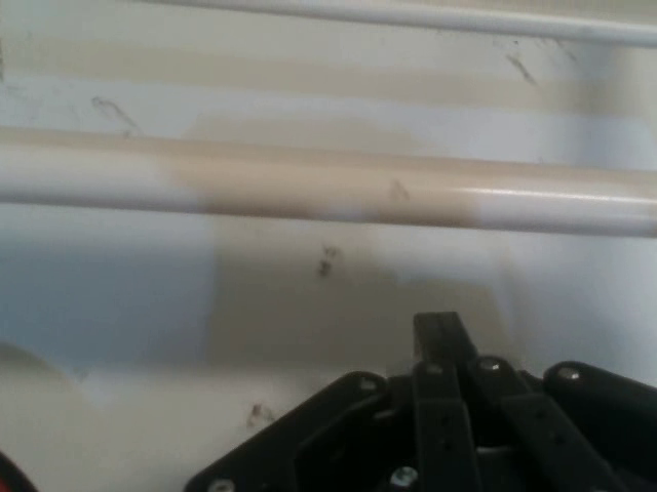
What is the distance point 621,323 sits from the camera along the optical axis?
0.279 m

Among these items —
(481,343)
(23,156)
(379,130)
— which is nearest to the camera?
(23,156)

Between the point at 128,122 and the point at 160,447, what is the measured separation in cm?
15.5

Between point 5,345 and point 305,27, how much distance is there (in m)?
0.220

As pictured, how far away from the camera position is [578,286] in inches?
11.22

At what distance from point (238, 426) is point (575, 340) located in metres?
0.148

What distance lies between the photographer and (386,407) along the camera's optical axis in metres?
0.129

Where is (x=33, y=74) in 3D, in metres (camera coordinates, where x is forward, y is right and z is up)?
(0.309, -0.146, 0.084)

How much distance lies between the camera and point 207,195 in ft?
0.496

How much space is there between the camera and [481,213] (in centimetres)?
15.9

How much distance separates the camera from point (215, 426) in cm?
23.9

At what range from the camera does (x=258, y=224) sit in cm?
28.2

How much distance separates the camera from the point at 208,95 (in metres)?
0.315

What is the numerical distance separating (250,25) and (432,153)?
12.3 centimetres

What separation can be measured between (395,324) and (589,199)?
0.401 ft

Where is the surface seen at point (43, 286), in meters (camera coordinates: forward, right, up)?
(0.257, -0.117, -0.017)

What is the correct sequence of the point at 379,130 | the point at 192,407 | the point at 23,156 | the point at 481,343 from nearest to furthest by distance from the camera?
the point at 23,156
the point at 192,407
the point at 481,343
the point at 379,130

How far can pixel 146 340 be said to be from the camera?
251 mm

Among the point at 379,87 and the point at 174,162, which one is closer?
the point at 174,162

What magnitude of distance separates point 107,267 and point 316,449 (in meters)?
0.178

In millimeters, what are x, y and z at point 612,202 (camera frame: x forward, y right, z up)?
(161, 73, 11)

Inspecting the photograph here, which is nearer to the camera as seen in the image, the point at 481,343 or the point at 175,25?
the point at 481,343

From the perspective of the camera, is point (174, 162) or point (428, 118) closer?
point (174, 162)
